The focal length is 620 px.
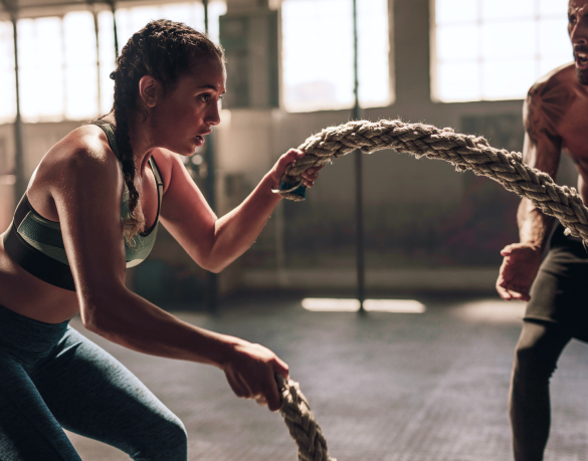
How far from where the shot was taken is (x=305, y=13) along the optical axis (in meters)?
5.66

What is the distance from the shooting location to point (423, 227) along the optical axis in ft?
18.4

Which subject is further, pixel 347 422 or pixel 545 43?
pixel 545 43

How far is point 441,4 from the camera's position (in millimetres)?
5490

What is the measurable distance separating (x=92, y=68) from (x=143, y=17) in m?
0.71

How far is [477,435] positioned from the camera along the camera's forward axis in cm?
240

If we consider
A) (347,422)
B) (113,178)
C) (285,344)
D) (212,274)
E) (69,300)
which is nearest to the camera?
(113,178)

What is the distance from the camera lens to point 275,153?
566cm

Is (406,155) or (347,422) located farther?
(406,155)

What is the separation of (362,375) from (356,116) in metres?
2.37

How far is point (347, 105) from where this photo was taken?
219 inches

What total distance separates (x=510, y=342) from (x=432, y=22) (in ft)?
9.92

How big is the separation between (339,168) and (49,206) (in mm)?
4740

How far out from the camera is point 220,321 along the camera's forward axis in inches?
181

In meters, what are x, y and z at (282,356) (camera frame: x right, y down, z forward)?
(-0.06, 0.73, 3.60)

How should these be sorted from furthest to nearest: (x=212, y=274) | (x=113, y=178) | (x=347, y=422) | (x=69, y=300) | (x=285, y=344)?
1. (x=212, y=274)
2. (x=285, y=344)
3. (x=347, y=422)
4. (x=69, y=300)
5. (x=113, y=178)

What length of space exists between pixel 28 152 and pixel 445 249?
408 cm

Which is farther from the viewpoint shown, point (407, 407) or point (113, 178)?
point (407, 407)

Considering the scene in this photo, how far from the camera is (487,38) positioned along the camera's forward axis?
547cm

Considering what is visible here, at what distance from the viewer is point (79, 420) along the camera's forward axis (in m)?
1.05

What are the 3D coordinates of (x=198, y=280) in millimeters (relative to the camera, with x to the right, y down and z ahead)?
(-824, 434, 5355)

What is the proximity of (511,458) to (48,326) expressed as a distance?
1779 millimetres

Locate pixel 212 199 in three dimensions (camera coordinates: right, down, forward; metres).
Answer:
(-0.65, -0.25, 4.92)
